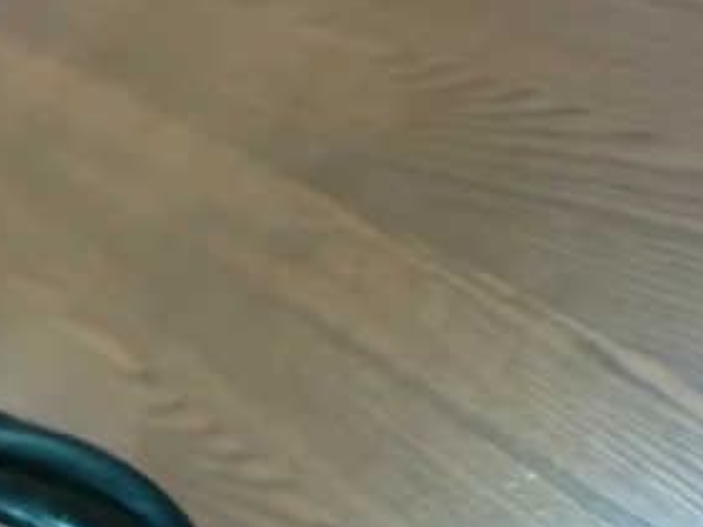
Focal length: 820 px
Guess how far the point at <556, 189> is from the lens. Tell me briefly.
I'd estimate 49.8 centimetres.

What distance separates the point at <480, 267> from the camera? Tell me briefly.
Roughly 49.2 centimetres from the viewpoint.

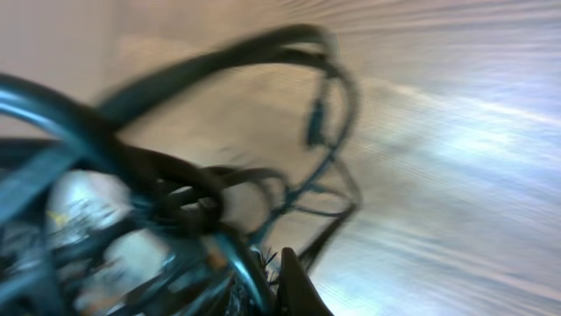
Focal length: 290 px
Guess how far the point at <531, 295> is from the lens. Tell me briefly.
I'd estimate 28.7 centimetres.

What distance separates the point at <304, 155> from the camera? Tell me briefly.
Roughly 42.2 centimetres from the viewpoint.

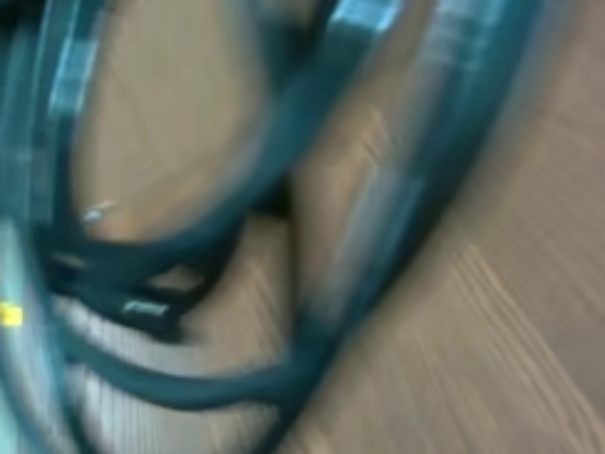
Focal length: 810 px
Guess how far the point at <53, 65> is from the lens. Tell me briefly.
I'd estimate 12.8 centimetres.

What distance separates the point at <350, 207> from the camera? Tell me briefly.
Roughly 76.5 centimetres from the viewpoint.

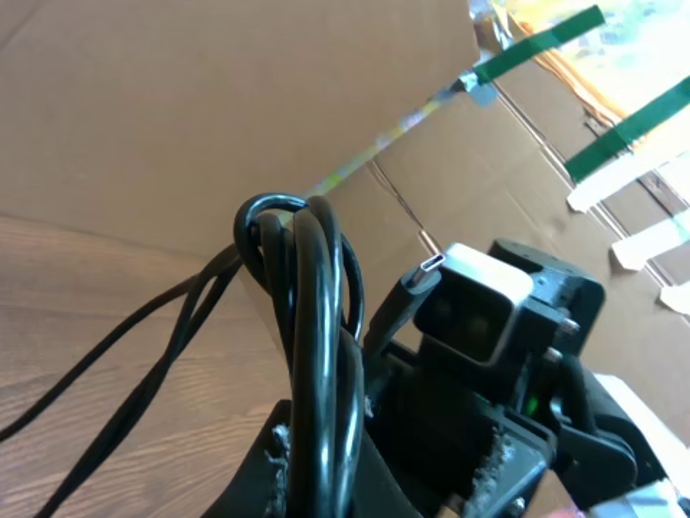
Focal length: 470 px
Guess how far the point at <357, 38> is from the lens. Tell me briefly.
I'd estimate 75.1 centimetres.

What distance separates the point at <10, 183> from the camera? Tell me briefly.
Roughly 60.9 centimetres from the viewpoint.

